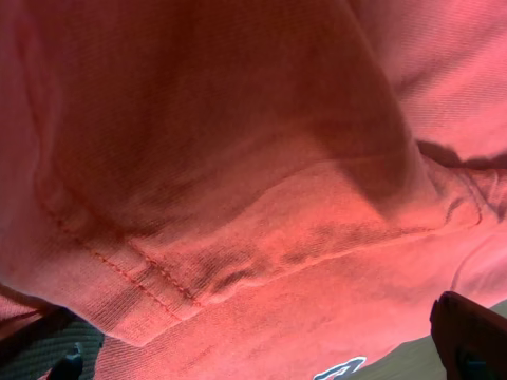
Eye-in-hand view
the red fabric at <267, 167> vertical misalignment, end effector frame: Up: 0.037 metres.
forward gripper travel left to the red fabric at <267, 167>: 0.015 metres.
